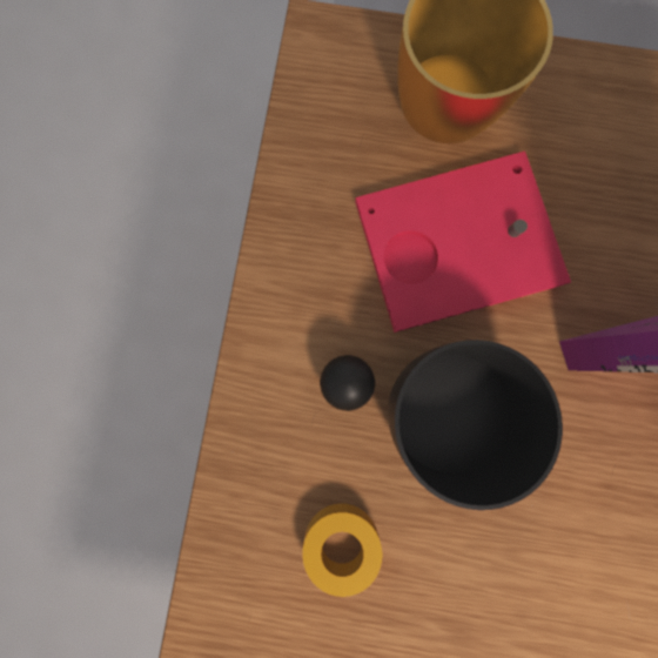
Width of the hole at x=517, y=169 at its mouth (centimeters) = 0.8
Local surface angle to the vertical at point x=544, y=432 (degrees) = 1
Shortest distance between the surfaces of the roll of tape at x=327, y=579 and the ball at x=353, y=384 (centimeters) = 7.6
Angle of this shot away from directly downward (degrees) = 6
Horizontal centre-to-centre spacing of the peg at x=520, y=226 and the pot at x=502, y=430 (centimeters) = 15.9
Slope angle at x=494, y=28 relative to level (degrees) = 81
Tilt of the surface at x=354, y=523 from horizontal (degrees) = 1
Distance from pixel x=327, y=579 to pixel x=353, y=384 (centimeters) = 14.8
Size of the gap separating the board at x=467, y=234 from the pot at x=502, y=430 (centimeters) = 2.3
